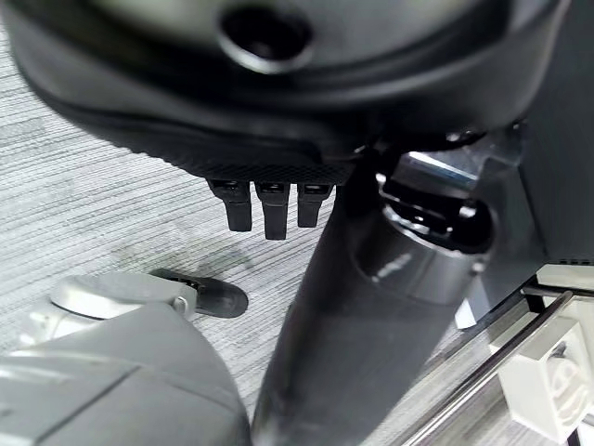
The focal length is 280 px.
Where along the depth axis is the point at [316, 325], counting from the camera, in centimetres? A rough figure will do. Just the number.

8

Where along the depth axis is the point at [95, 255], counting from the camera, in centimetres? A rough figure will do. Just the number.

53

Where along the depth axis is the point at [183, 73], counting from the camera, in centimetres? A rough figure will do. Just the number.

5

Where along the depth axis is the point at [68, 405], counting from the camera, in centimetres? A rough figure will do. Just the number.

9

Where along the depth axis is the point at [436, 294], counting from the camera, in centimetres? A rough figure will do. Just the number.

6

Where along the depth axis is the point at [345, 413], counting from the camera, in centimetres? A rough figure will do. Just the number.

8

